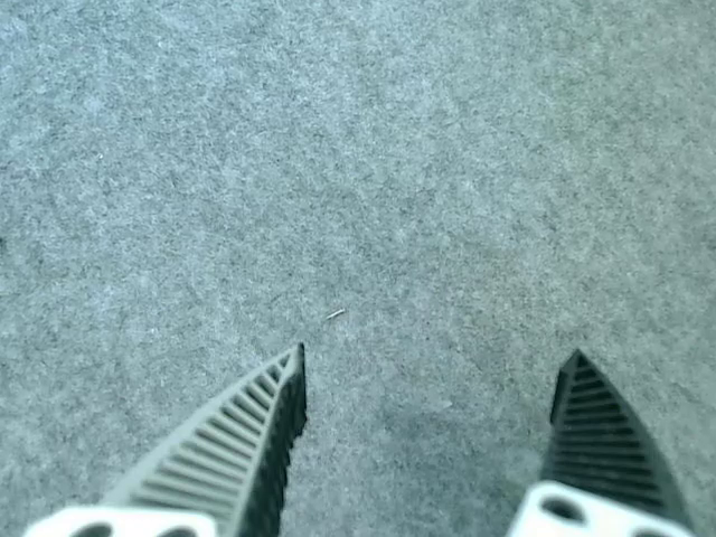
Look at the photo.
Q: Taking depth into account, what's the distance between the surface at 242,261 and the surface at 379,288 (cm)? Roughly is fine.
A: 7cm
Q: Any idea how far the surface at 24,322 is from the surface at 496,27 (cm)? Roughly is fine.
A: 28cm
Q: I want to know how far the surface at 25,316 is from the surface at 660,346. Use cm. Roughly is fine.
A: 30cm
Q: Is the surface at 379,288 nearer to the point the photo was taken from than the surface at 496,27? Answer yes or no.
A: yes
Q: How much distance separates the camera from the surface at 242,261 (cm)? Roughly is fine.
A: 24cm
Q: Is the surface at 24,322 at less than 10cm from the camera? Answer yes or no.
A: no
